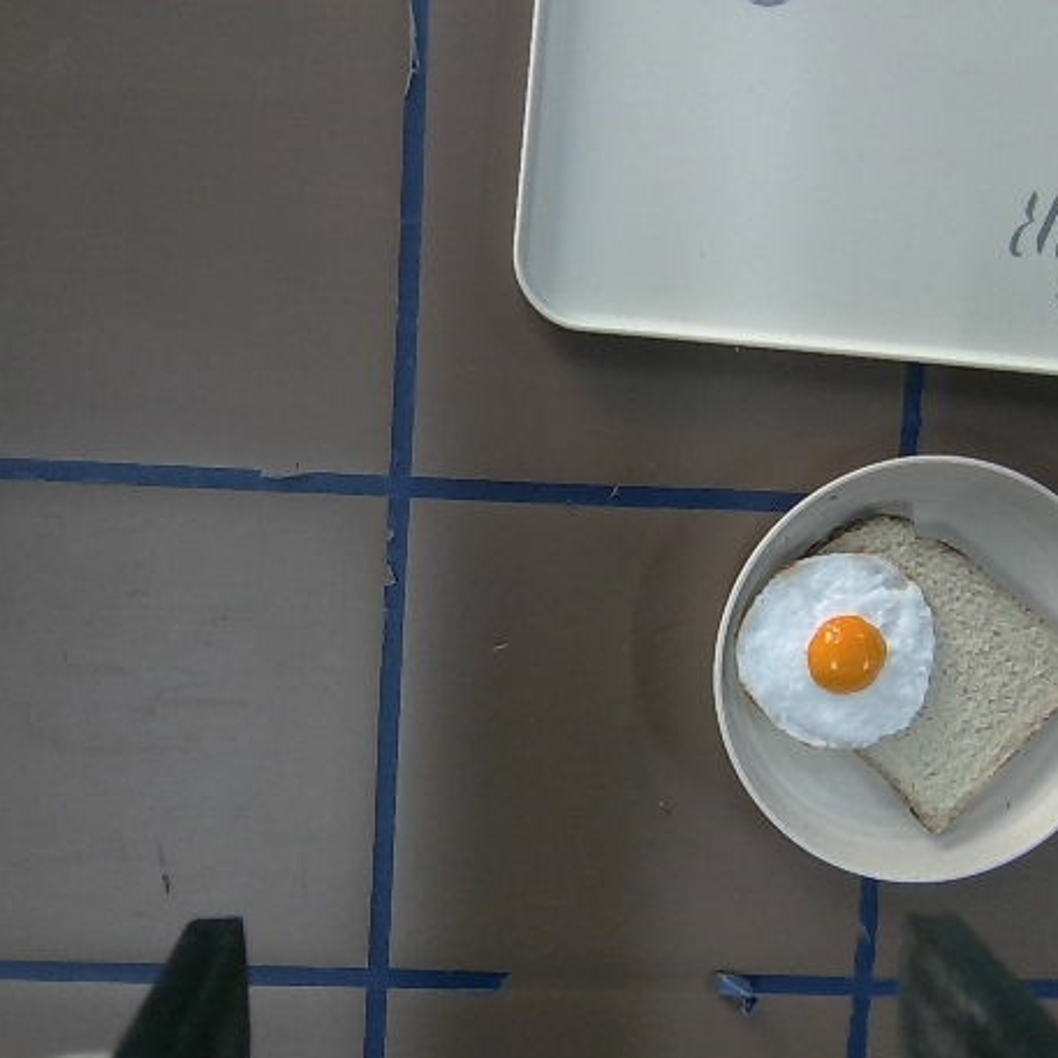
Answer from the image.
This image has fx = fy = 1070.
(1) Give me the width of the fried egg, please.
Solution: The fried egg: about 9.1 cm.
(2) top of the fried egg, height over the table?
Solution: Its top is 3.5 cm up.
